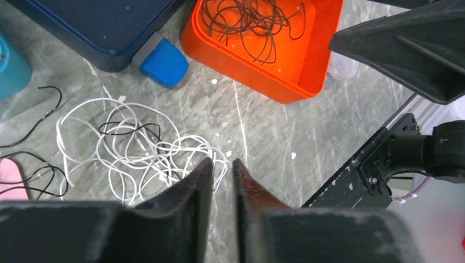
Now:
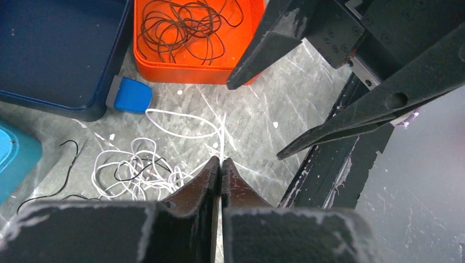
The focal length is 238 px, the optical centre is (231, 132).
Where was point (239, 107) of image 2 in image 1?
[266, 123]
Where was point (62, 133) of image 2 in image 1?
[64, 70]
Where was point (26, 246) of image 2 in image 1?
on the gripper
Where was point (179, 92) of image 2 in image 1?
[214, 81]
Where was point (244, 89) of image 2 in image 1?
[278, 107]
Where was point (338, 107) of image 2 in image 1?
[353, 161]
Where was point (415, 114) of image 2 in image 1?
[414, 195]
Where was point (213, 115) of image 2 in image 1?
[238, 120]
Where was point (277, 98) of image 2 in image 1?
[304, 129]
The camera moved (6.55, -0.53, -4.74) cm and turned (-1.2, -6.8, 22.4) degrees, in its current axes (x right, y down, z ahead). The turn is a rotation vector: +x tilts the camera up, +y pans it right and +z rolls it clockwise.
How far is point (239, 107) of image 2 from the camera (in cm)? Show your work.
Match in image 1: (266, 123)
Lens distortion: small
Corrected for the turn = (266, 123) rotated by (1.2, 6.8, -22.4) degrees = (288, 99)
Disparity in x = 288 - 239 = 49 px
Pixels from centre = 288 - 231 = 57 px
Depth = (focal length × move right - pixels from centre × move ahead) / disparity = (238 × 6.55 - 57 × (-4.74)) / 49 = (1558.9 - (-270.18)) / 49 = 1829.08 / 49 = 37.3 cm
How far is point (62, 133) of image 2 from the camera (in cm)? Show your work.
Match in image 1: (64, 70)
Lens distortion: small
Corrected for the turn = (64, 70) rotated by (1.2, 6.8, -22.4) degrees = (91, 128)
Disparity in x = 91 - 62 = 29 px
Pixels from centre = 91 - 231 = -140 px
Depth = (focal length × move right - pixels from centre × move ahead) / disparity = (238 × 6.55 - (-140) × (-4.74)) / 29 = (1558.9 - 663.6) / 29 = 895.3 / 29 = 30.9 cm
